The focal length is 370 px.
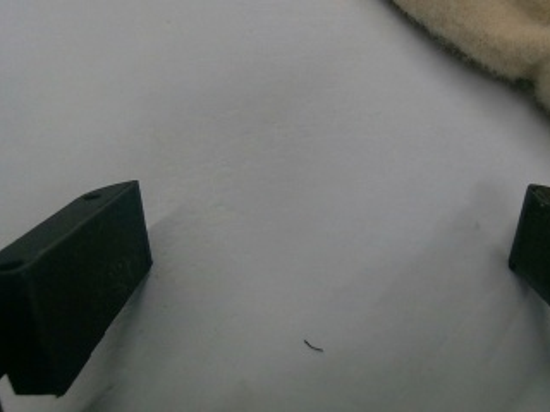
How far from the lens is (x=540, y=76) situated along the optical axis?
0.11 meters

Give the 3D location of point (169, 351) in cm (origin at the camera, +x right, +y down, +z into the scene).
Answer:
(-2.4, 3.3, 8.7)

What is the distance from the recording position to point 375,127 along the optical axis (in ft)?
0.36

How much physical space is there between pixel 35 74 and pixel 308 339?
4.63 inches

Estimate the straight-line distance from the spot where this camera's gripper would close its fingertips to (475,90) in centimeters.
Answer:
6.3

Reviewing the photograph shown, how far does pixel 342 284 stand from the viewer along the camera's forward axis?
0.09m

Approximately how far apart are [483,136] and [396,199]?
3.6 centimetres

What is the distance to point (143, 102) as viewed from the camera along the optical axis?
11.8cm

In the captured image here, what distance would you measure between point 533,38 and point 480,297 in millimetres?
80

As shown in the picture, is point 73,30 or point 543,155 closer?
point 543,155

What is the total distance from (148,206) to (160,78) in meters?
0.04

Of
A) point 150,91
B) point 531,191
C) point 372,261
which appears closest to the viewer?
point 531,191

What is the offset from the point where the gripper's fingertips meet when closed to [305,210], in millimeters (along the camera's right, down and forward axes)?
(-11, -5, -11)

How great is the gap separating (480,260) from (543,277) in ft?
0.07

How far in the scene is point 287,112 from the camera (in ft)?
0.37

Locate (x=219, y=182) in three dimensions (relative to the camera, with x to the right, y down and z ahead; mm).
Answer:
(-15, -6, 105)

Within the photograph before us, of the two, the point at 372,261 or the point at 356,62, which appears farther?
the point at 356,62

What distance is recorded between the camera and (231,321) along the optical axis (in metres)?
0.09

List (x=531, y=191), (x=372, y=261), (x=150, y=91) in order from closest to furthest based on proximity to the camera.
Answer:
(x=531, y=191)
(x=372, y=261)
(x=150, y=91)

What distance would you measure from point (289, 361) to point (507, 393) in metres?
0.05

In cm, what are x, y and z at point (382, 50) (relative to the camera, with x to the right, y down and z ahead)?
(3.6, -5.2, 12.2)

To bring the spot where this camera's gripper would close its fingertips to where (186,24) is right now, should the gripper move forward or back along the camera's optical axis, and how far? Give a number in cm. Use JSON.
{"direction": "forward", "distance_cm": 2.0}

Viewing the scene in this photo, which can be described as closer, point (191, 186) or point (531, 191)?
point (531, 191)

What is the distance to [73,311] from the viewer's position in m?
0.06

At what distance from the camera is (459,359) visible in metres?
0.08

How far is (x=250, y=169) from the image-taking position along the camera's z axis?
0.11 m

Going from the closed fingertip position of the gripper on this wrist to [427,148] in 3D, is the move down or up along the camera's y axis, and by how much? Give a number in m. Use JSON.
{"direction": "up", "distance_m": 0.023}
